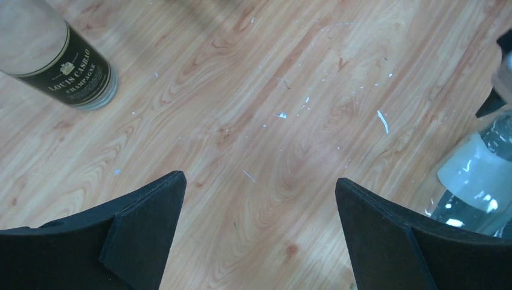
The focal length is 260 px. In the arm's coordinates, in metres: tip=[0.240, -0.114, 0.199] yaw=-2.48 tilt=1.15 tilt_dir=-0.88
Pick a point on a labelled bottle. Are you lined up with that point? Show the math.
Labelled bottle: at (48, 57)
Spot straight below the gripper: (268, 202)
Gap right in the picture ≈ -0.218 m
Gap up in the picture ≈ 0.129 m
Picture right, in the arm's axes = (cos(yaw), sin(yaw)) = (cos(-2.48), sin(-2.48)) = (-0.789, -0.614)
Picture up, in the arm's axes = (-sin(yaw), cos(yaw)) = (0.614, -0.789)
Move = gap right × picture right + gap up × picture up = -0.218 × (-0.789, -0.614) + 0.129 × (0.614, -0.789) = (0.251, 0.032) m
Goal = tip + move = (0.240, -0.114) + (0.251, 0.032) = (0.491, -0.082) m
Distance to move = √(0.251² + 0.032²) = 0.253 m
Lined up (within 0.02 m)? 0.253 ≥ 0.02, so no
